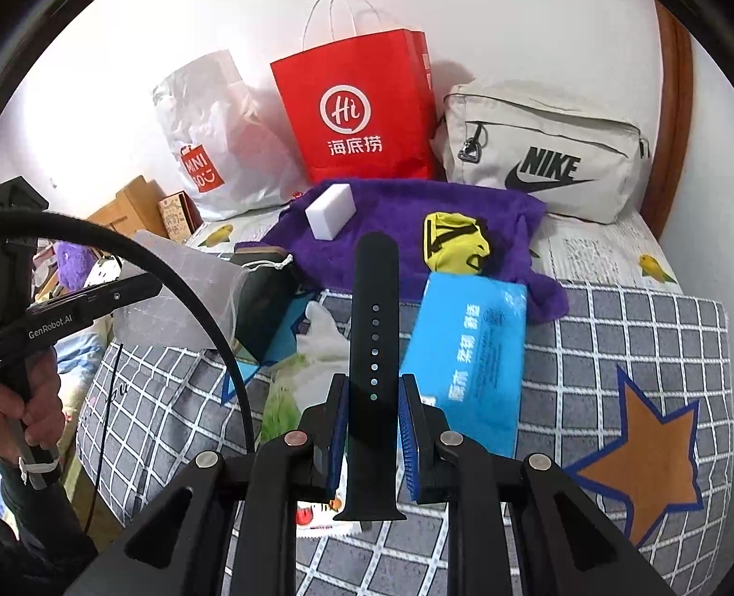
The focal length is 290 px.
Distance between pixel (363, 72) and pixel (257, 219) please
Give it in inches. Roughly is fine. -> 13
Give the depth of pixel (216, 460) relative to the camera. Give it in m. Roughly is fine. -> 0.06
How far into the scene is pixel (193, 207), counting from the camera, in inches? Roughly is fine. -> 32
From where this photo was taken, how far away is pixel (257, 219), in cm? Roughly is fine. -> 51
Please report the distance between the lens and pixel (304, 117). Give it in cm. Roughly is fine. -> 41
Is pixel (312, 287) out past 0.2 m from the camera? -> Yes.
